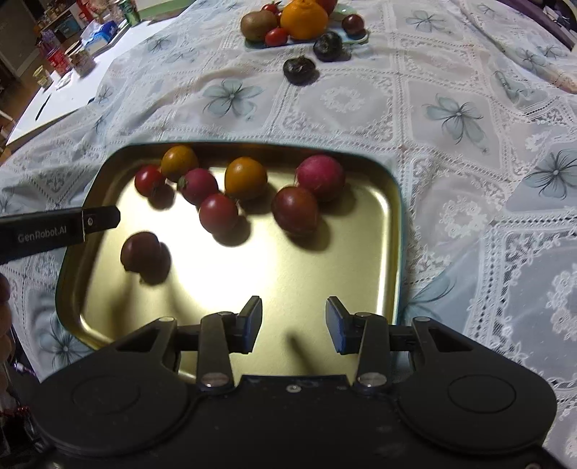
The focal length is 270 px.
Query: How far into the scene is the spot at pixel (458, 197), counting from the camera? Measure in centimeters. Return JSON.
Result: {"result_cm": 22.0}
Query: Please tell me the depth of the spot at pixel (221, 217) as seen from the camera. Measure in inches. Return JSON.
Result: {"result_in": 8.3}
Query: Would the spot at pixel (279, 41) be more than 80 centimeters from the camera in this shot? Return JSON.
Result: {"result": false}
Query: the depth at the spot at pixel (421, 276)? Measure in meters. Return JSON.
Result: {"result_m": 0.202}
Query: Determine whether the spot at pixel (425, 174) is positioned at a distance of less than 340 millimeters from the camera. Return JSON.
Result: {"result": true}
